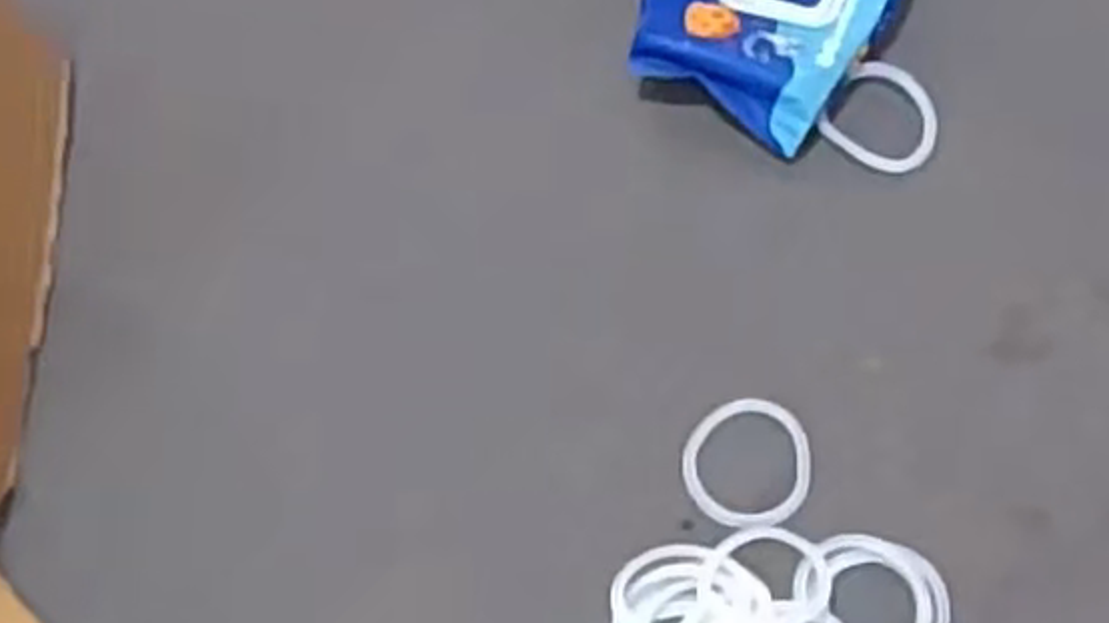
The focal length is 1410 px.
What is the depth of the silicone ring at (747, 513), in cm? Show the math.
Opposite edges: (746, 397), (746, 533)
Actual size: about 6.0 cm
Apparent size = 533 - 397 = 136 px
Distance = focal length * actual size / apparent size = 1410 * 6.0 / 136 = 62.2 cm
